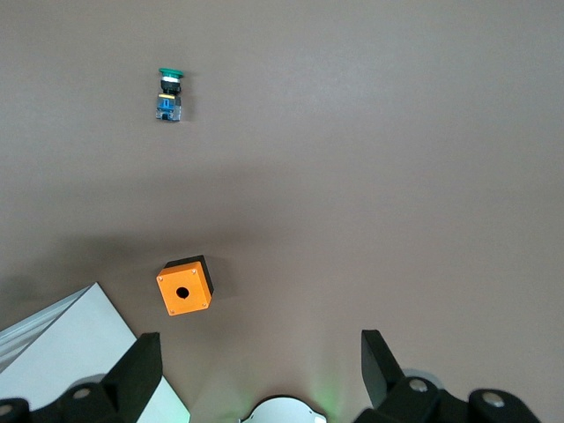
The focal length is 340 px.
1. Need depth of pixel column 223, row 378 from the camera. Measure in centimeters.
The z-distance from the camera to pixel column 223, row 378 is 71.4 centimeters.
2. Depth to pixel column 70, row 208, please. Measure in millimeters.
From the lens, pixel column 70, row 208 is about 607 millimeters away.
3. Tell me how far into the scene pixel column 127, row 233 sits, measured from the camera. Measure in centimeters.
From the lens, pixel column 127, row 233 is about 62.3 centimeters away.
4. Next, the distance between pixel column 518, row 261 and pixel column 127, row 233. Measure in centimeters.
The distance of pixel column 518, row 261 from pixel column 127, row 233 is about 75.0 centimeters.
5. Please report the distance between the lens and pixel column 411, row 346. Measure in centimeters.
From the lens, pixel column 411, row 346 is about 70.6 centimeters away.
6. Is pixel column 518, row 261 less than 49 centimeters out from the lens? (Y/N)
N
